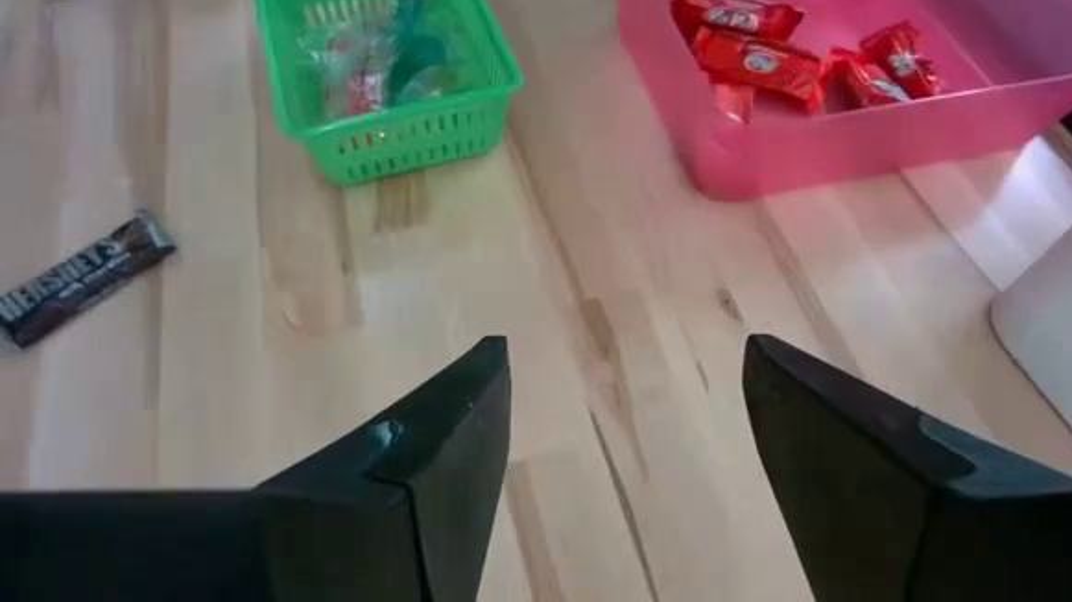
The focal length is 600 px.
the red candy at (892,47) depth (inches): 15.2
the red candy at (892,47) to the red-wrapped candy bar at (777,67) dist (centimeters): 8.5
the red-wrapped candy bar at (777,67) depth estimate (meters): 0.368
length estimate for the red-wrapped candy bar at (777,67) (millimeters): 83
